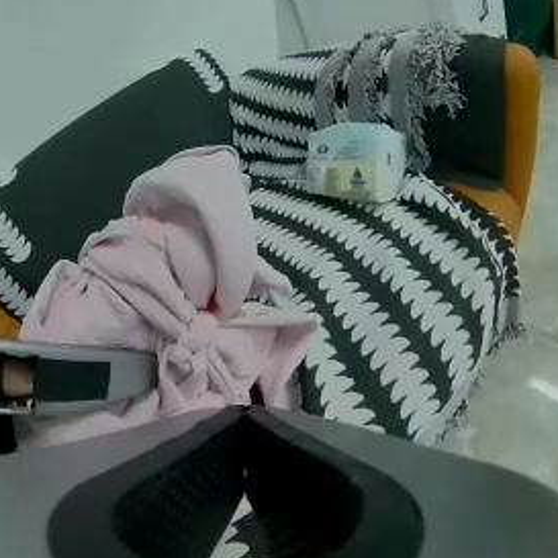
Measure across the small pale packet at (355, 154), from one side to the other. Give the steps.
True size ≈ 10.4 cm
Edges: (353, 202), (358, 122)
Size in pixels = √((358 - 353)² + (202 - 122)²) = 80 px
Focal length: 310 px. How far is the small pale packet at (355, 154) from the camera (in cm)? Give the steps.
Depth = focal length × true size / size in pixels = 310 × 10.4 / 80 = 40.3 cm
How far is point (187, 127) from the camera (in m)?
0.587
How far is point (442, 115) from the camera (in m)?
0.332
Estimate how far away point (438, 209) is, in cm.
32.1
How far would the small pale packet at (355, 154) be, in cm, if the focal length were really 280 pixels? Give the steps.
Depth = focal length × true size / size in pixels = 280 × 10.4 / 80 = 36.4 cm
